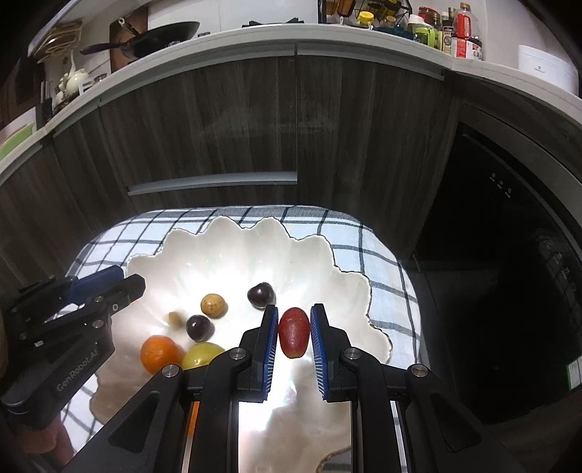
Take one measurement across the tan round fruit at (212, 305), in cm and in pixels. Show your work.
Real span ~ 3.0 cm
Endpoints: (204, 296), (223, 316)
Span in the image = sqrt((223 - 204)**2 + (316 - 296)**2) = 28 px
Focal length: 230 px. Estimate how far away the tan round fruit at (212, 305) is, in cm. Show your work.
Distance from the camera = focal length * real span / span in the image = 230 * 3.0 / 28 = 24.6 cm
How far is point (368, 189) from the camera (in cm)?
59.4
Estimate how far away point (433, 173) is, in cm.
52.4
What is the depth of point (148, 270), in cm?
22.8
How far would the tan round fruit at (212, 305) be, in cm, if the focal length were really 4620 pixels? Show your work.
Distance from the camera = focal length * real span / span in the image = 4620 * 3.0 / 28 = 495.0 cm
